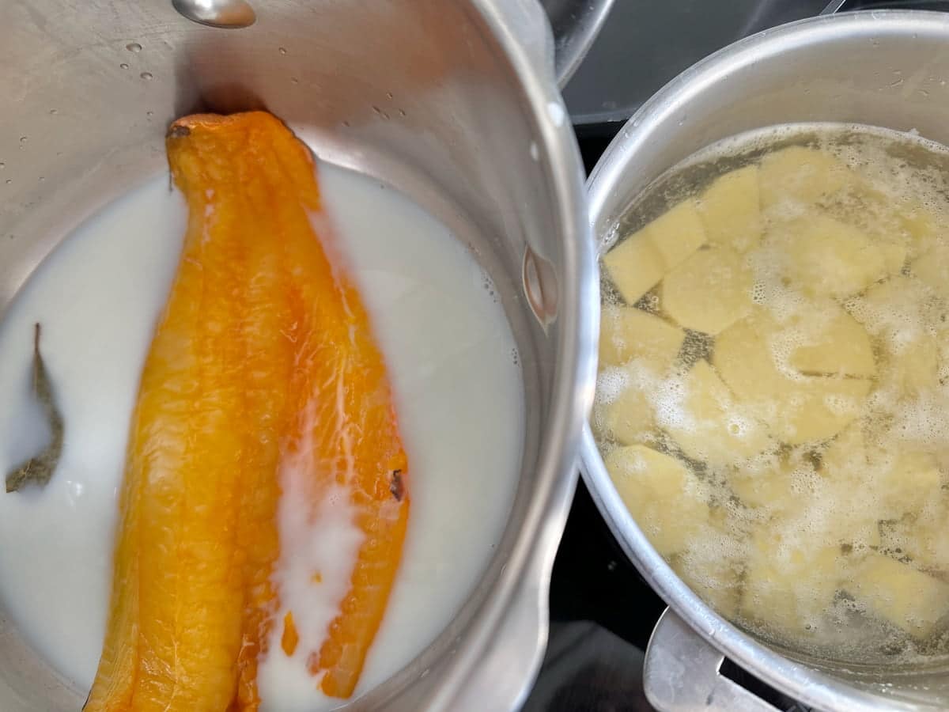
> I need the actual distance from the potato chunk @ (784, 385) to the point at (819, 38), not the on-screen one. Measure in cm. Tell me briefly.
Just about 13.1 cm.
> Taking depth into account, what's the distance between the point at (910, 504) and the point at (912, 524) in cm? Tell me briefly.
About 0.8 cm, straight-line.
> How far is the potato chunk @ (784, 385) from me, looking through this camera in cm? Tell me briefly.
About 37.1 cm.
